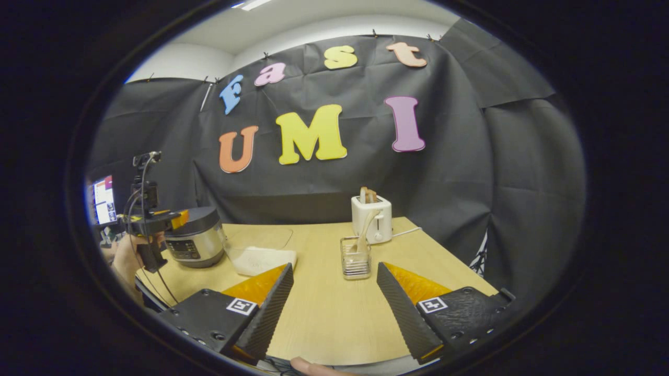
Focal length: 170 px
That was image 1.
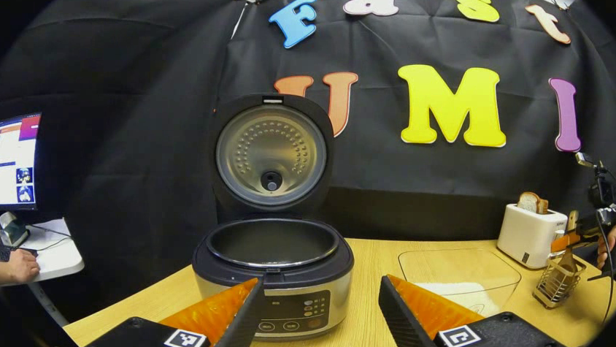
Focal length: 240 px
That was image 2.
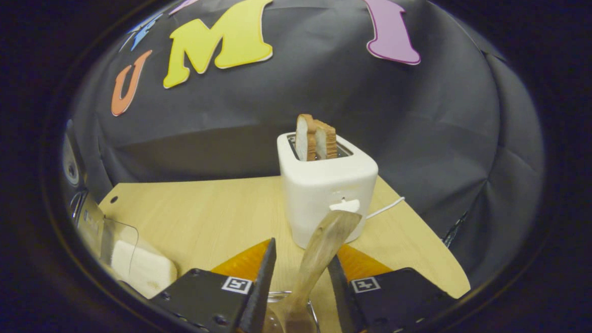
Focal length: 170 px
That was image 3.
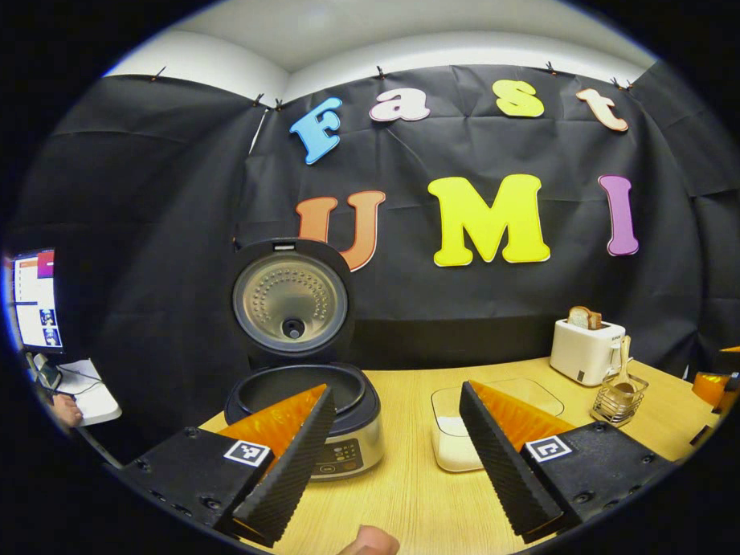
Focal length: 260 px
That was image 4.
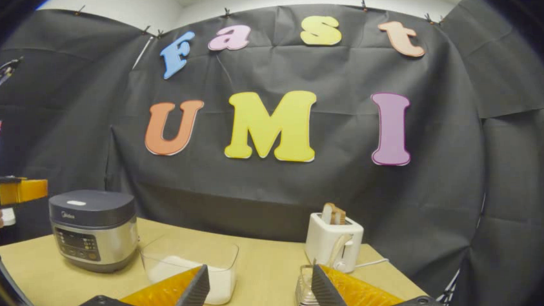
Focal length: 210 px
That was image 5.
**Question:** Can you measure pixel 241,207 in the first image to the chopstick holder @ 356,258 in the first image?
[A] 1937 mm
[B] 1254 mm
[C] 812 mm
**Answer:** [C] 812 mm

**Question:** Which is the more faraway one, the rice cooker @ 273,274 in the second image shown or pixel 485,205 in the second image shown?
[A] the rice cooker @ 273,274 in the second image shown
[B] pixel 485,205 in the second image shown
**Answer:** [B] pixel 485,205 in the second image shown

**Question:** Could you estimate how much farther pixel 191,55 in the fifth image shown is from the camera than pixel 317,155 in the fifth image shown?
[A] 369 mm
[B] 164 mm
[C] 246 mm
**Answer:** [C] 246 mm

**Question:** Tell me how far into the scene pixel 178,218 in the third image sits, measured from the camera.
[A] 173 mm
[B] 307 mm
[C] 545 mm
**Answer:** [B] 307 mm

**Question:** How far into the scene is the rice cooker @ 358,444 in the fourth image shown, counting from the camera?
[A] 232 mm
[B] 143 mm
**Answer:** [A] 232 mm

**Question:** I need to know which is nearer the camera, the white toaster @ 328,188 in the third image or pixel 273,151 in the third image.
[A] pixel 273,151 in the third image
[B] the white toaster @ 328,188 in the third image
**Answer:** [B] the white toaster @ 328,188 in the third image

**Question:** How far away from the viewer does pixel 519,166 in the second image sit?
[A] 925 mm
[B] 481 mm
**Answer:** [B] 481 mm

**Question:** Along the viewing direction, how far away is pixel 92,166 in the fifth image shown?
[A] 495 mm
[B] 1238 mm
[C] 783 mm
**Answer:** [C] 783 mm

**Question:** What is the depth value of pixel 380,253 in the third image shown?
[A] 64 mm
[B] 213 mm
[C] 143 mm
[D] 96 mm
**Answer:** [B] 213 mm

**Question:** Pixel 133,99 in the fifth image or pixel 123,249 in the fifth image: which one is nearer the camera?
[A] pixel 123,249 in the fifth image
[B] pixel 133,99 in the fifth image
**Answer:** [A] pixel 123,249 in the fifth image

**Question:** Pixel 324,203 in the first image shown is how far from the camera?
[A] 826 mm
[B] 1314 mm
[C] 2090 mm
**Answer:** [A] 826 mm

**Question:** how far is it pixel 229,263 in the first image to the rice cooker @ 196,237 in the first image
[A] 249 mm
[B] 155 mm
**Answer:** [B] 155 mm

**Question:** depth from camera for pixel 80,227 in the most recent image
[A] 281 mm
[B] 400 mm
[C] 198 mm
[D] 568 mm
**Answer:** [A] 281 mm

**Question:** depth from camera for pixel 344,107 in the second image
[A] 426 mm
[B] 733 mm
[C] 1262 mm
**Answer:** [B] 733 mm

